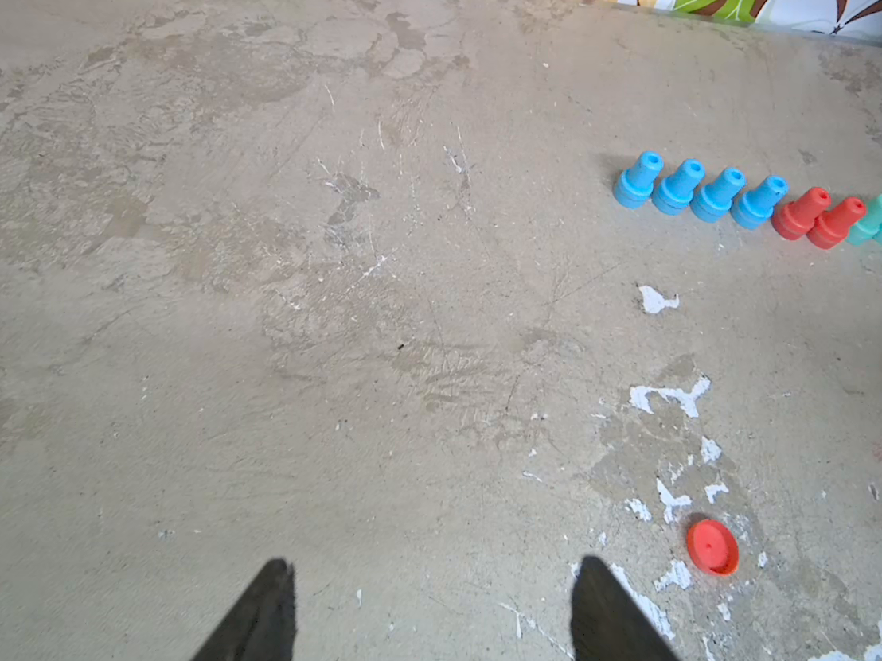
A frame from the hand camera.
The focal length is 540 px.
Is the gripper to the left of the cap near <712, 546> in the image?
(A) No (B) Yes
B

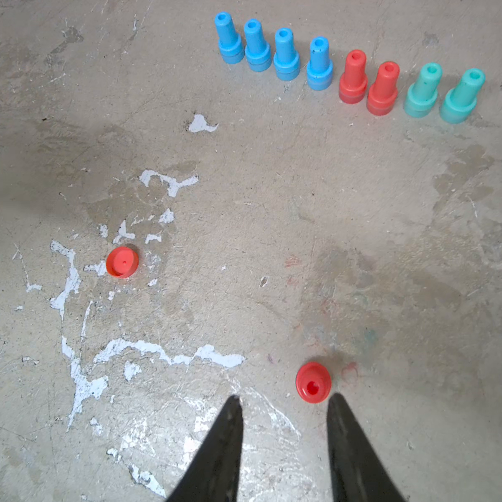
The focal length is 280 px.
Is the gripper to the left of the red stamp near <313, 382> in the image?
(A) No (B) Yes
B

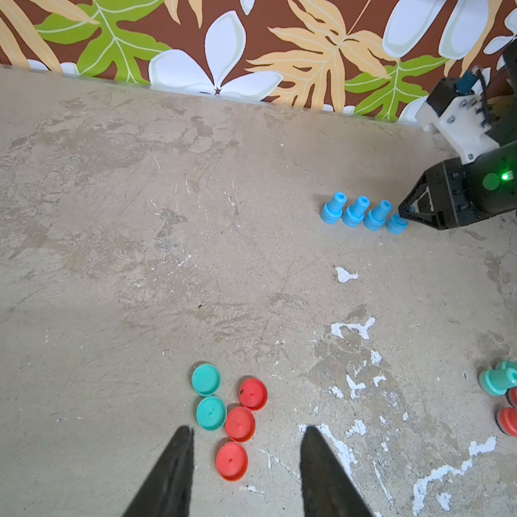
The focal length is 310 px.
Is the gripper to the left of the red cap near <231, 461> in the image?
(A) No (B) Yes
A

